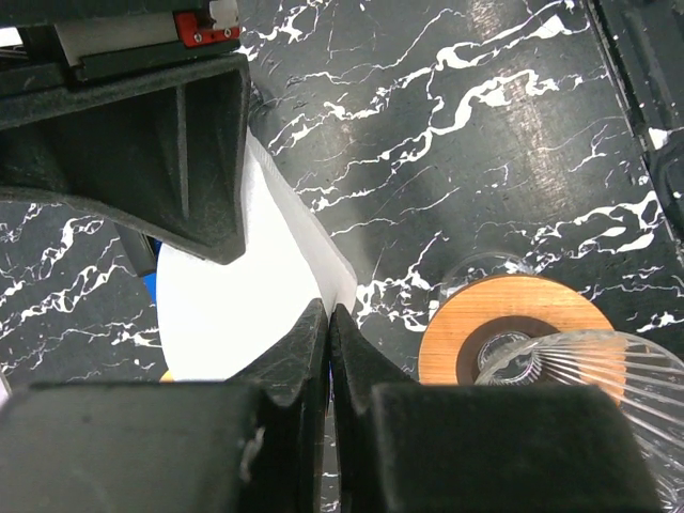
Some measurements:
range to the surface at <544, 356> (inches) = 8.4
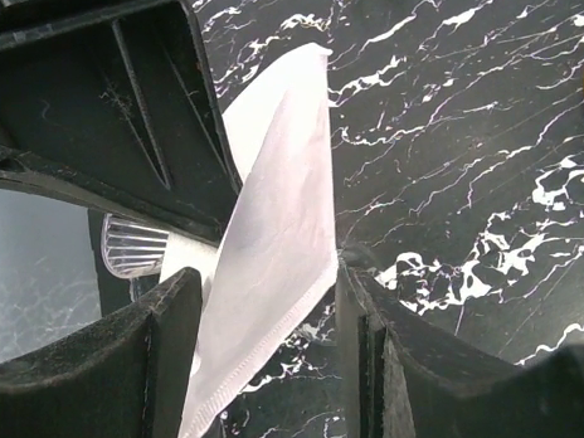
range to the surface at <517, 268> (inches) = 13.8
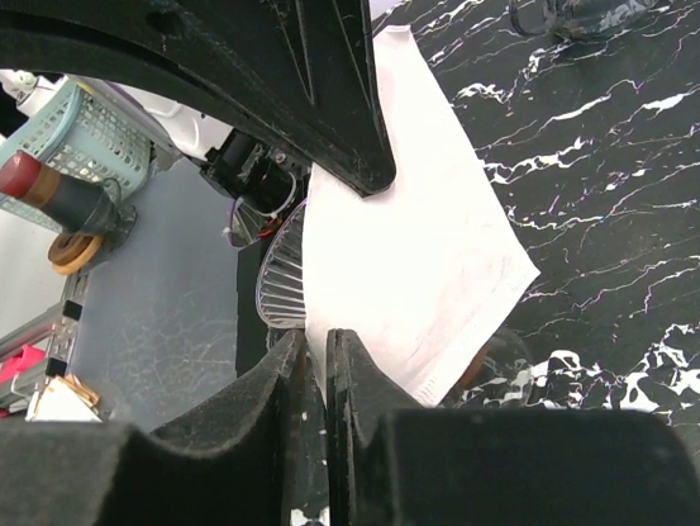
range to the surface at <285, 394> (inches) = 3.9
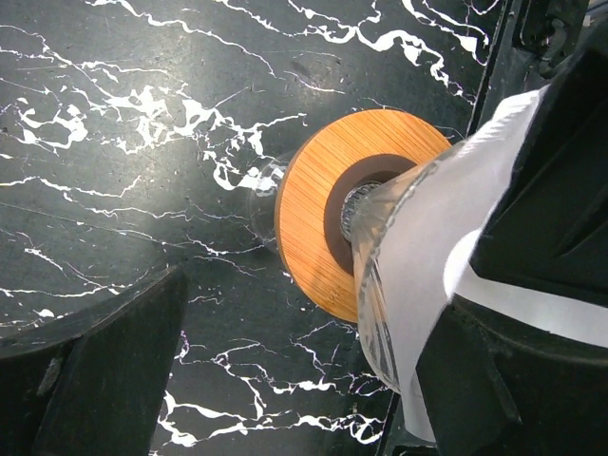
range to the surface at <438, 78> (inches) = 13.2
